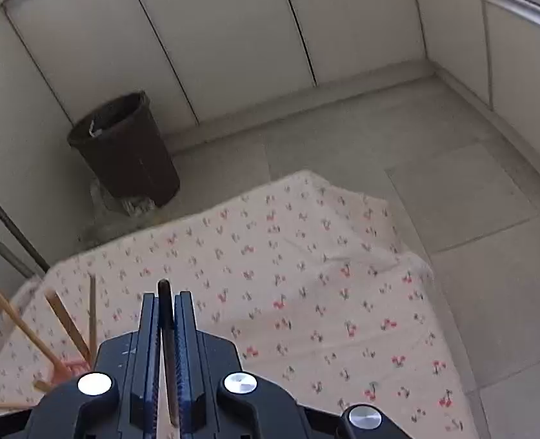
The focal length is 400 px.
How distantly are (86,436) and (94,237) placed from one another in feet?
3.634

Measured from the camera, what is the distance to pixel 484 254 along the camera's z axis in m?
0.724

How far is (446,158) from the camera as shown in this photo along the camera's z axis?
959mm

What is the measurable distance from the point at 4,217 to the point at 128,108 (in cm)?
57.0

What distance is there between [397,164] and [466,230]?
283mm

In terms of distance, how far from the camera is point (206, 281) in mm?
509

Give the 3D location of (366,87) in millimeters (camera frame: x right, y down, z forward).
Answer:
(337, -426, 1253)

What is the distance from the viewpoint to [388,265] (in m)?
0.460

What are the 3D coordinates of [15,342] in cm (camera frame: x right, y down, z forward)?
(-38.8, 20.1, 51.1)

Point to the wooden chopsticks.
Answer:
(19,319)

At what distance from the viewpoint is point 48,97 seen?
108.0 cm

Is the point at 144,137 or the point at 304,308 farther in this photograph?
the point at 144,137

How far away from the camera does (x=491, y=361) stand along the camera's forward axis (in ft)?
1.865

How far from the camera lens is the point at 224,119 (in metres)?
1.273

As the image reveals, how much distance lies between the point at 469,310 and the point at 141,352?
705 mm

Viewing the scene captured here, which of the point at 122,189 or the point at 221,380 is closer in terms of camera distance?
the point at 221,380

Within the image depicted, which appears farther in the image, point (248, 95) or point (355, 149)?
point (248, 95)

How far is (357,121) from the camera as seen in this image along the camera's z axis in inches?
46.91

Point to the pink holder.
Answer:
(71, 365)
